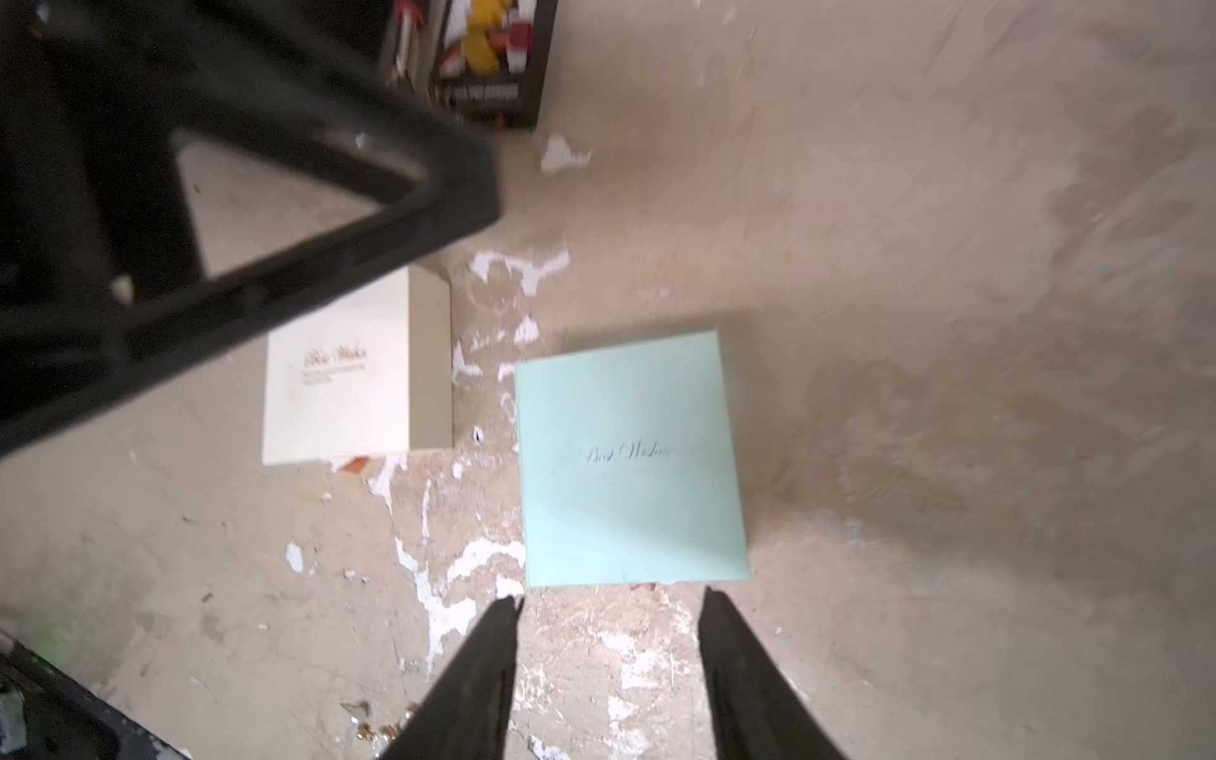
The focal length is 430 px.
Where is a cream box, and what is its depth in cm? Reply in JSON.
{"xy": [342, 388], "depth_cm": 21.9}
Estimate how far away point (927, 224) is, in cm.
19.4
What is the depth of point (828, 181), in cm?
20.8
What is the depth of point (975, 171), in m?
0.192
